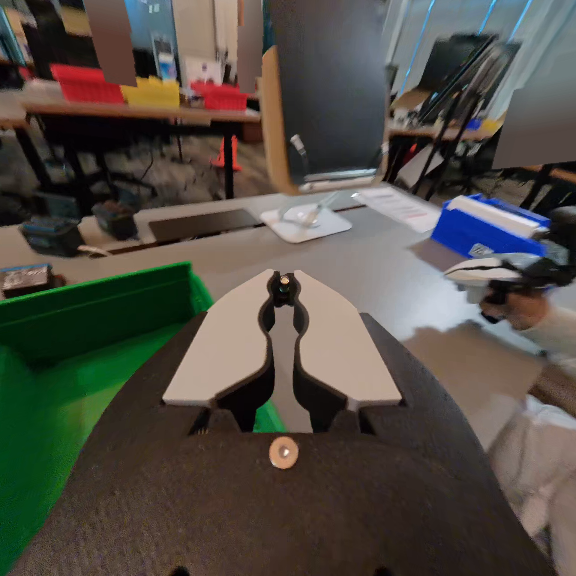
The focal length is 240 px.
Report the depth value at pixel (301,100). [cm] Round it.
44 cm
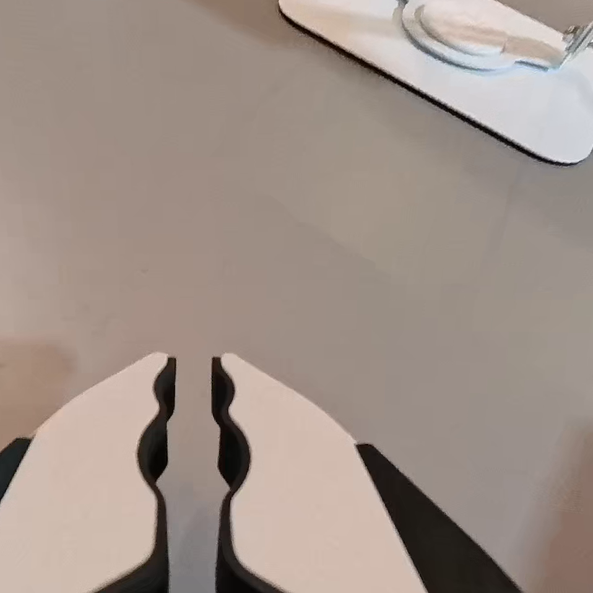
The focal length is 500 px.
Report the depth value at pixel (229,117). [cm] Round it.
30 cm
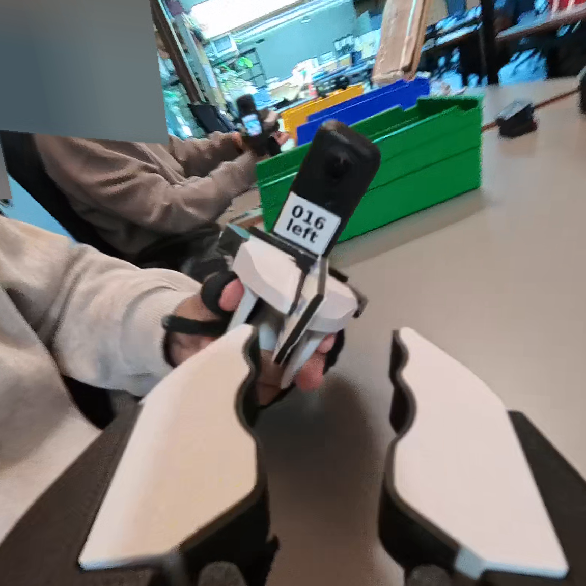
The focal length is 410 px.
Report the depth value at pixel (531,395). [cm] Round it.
22 cm
